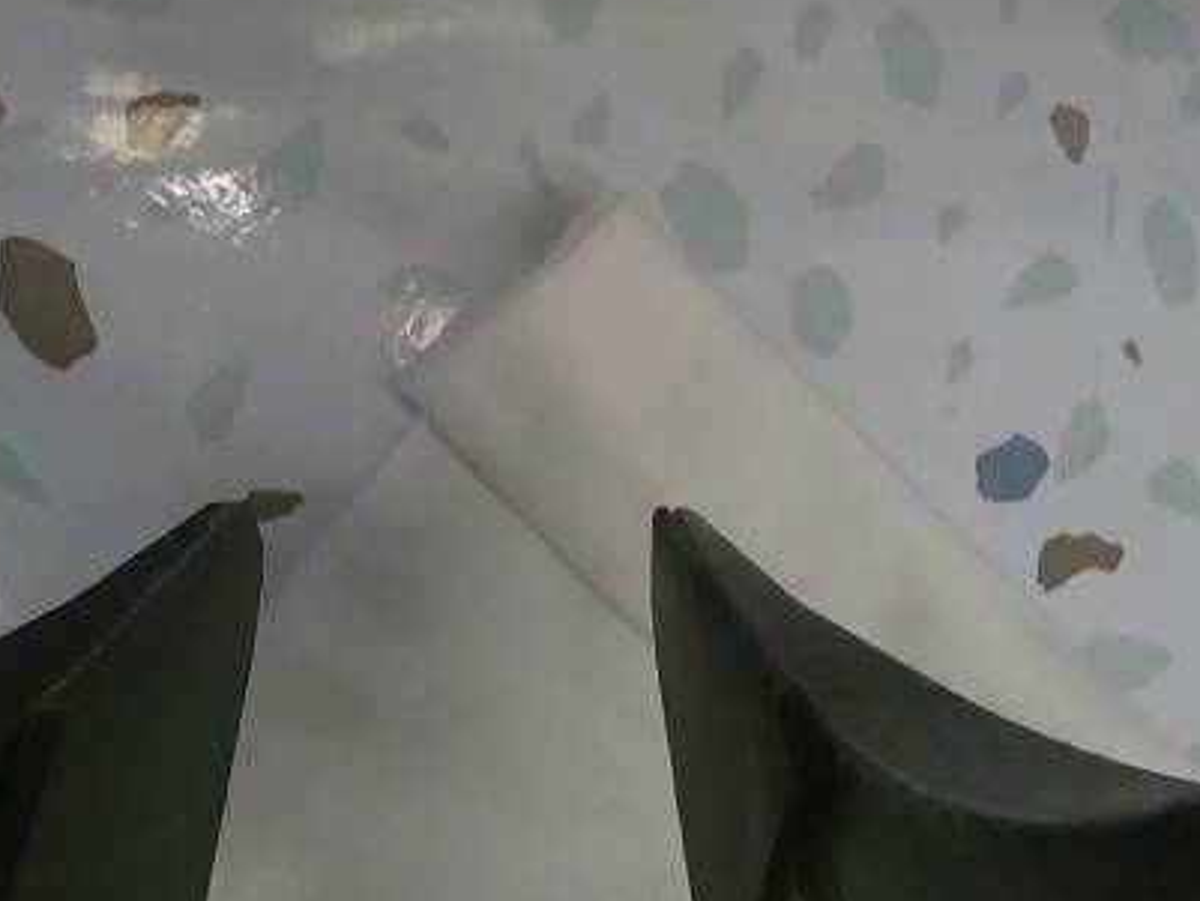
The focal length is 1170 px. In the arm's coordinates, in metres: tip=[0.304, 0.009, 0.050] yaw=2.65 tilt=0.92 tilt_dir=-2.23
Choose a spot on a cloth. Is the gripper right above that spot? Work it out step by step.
Cloth: at (611, 393)
Going straight down, the gripper lands at: (407, 510)
Error right in the picture: about 0.035 m
Error up in the picture: about 0.019 m
Picture right, in the arm's axes = (cos(yaw), sin(yaw)) = (cos(2.65), sin(2.65)) = (-0.882, 0.472)
Picture up, in the arm's axes = (-sin(yaw), cos(yaw)) = (-0.472, -0.882)
Move = error right * picture right + error up * picture up = 0.035 * (-0.882, 0.472) + 0.019 * (-0.472, -0.882) = (-0.040, 0.000) m
Goal = tip + move = (0.304, 0.009) + (-0.040, 0.000) = (0.264, 0.009) m
Distance to move = sqrt((-0.040)^2 + 0.000^2) = 0.040 m
Lined up (within 0.02 m)? 0.040 >= 0.02, so no
